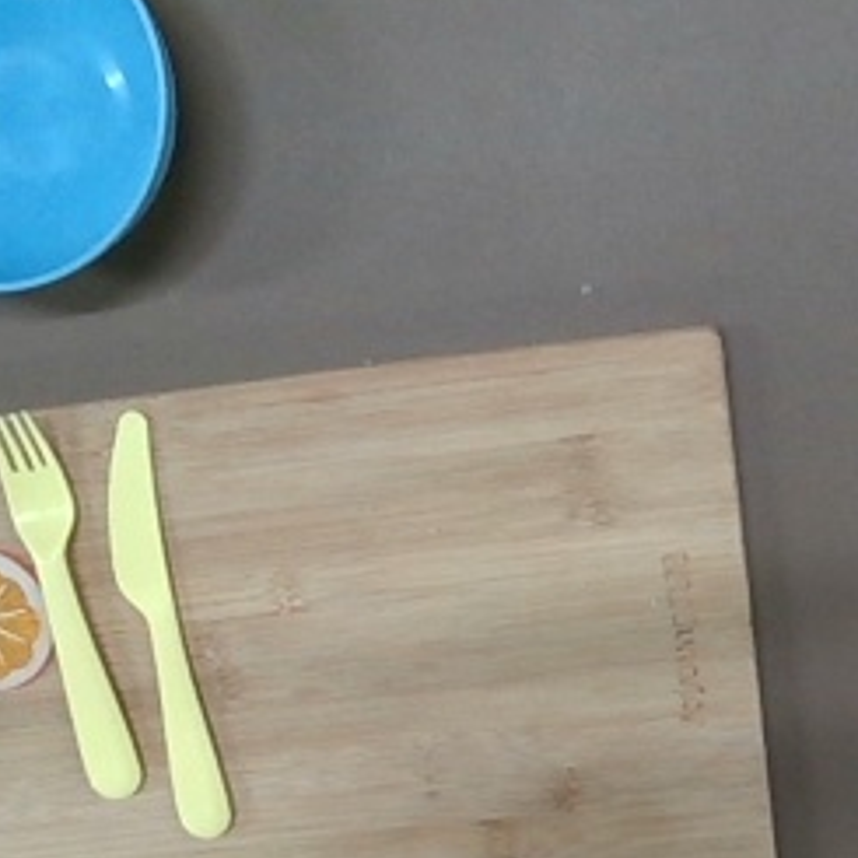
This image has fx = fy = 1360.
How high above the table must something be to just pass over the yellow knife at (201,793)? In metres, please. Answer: approx. 0.016 m
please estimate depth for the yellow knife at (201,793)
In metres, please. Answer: approx. 0.550 m
